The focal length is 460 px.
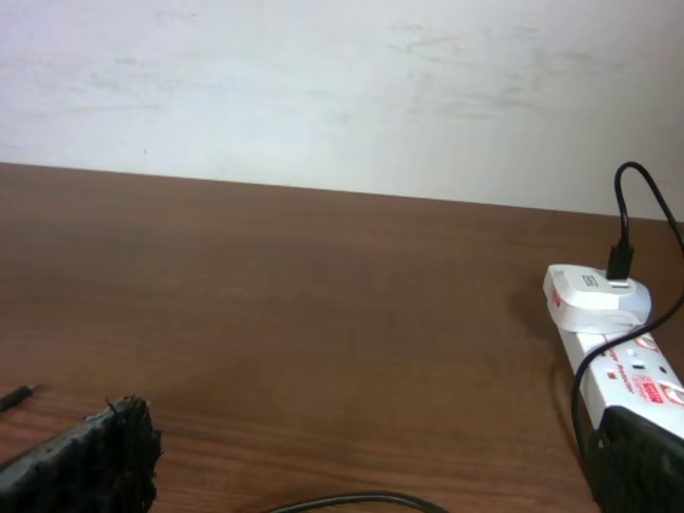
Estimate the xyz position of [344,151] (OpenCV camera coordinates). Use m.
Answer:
(0.004, -0.136, 0.604)

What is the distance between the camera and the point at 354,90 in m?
0.563

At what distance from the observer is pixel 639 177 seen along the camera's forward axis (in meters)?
0.565

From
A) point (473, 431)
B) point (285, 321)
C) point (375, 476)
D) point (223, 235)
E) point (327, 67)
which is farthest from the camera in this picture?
point (327, 67)

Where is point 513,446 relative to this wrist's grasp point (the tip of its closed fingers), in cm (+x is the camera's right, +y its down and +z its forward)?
(10.1, 8.6, 18.9)

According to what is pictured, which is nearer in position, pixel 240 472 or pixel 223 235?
pixel 240 472

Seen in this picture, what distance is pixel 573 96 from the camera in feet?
1.732

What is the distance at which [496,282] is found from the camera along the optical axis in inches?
17.61

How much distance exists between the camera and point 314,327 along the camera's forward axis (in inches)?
15.12

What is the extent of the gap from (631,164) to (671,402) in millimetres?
330

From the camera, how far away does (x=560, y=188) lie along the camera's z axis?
1.922 ft

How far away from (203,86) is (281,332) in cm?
36.6

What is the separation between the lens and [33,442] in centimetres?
28.8

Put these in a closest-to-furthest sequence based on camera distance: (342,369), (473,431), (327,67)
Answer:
(473,431), (342,369), (327,67)

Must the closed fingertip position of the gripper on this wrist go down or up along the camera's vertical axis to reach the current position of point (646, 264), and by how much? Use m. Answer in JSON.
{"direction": "up", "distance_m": 0.026}

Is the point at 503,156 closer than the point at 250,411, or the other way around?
the point at 250,411

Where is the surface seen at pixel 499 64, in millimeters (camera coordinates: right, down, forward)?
(184, -223, 524)

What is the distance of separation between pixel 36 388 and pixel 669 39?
67.6 centimetres

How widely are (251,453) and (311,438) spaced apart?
0.120ft

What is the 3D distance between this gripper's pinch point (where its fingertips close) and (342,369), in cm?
25.2

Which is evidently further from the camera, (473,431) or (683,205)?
(683,205)

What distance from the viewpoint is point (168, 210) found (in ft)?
1.868

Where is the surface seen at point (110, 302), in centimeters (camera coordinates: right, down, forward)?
(-19.6, 3.9, 40.9)

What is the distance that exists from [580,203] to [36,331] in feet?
1.997

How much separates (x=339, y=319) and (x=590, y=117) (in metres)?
0.402

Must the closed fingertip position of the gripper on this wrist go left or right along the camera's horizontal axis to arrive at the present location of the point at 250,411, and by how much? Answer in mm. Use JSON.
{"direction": "left", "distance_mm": 67}

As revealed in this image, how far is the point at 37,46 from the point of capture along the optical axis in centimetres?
59.4
